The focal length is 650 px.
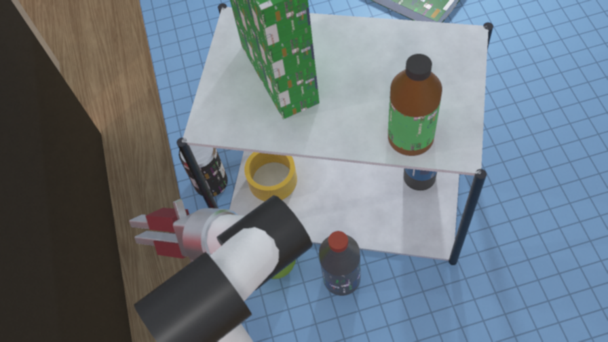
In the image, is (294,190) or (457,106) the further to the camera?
(294,190)

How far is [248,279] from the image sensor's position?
2.147ft

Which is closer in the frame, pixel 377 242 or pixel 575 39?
pixel 377 242

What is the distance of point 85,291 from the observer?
1.662 metres

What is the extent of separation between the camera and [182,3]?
147.6cm

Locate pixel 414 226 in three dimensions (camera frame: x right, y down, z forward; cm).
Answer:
(19.7, 9.8, 116.0)

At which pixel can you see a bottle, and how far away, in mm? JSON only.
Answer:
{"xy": [340, 263], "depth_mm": 1006}

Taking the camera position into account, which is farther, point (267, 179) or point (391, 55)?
point (267, 179)

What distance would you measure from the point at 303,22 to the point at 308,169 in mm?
494

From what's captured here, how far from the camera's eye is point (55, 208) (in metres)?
1.611

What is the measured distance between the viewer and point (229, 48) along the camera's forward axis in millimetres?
989

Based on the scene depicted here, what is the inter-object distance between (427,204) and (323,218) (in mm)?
190

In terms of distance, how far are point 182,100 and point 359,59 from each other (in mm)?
509

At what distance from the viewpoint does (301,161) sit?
1.243 meters

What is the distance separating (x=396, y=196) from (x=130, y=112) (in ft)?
4.731

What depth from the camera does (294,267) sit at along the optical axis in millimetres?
1149

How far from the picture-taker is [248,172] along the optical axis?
1.186 meters

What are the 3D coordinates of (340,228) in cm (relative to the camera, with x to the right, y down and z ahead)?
(6.5, 10.3, 117.0)
